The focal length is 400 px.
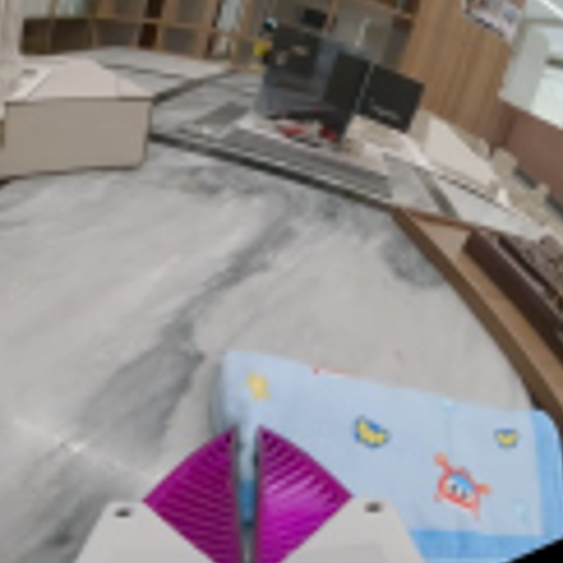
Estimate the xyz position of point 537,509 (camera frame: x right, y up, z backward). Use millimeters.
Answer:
(174, -148, -188)

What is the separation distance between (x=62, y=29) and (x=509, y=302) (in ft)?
10.357

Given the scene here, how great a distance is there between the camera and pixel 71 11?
6.292ft

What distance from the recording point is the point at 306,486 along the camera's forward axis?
0.357 ft

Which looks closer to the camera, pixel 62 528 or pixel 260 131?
pixel 62 528

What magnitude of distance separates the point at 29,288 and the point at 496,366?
15.57 inches

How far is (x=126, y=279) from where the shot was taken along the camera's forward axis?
0.929 ft

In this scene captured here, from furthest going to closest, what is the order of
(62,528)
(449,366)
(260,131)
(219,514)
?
(260,131), (449,366), (62,528), (219,514)

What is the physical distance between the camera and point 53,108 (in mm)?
335

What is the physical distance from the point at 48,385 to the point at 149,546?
151mm

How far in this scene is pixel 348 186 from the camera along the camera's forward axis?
58.4 cm

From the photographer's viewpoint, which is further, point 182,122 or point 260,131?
point 260,131

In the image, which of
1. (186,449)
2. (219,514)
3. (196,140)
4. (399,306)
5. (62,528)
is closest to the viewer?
(219,514)

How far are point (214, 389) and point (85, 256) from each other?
15.7cm

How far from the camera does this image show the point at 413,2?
2447 mm

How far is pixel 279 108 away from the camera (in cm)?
78.2

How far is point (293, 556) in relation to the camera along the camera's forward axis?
0.250ft

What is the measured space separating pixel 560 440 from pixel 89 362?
14.98 inches

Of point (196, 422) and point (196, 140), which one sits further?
point (196, 140)

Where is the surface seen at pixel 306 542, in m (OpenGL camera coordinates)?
(0.008, -0.063, -0.083)

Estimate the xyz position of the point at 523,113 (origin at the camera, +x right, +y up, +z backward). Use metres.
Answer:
(4.209, 2.786, -5.470)

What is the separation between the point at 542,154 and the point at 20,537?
6748 mm

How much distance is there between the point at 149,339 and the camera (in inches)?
9.60
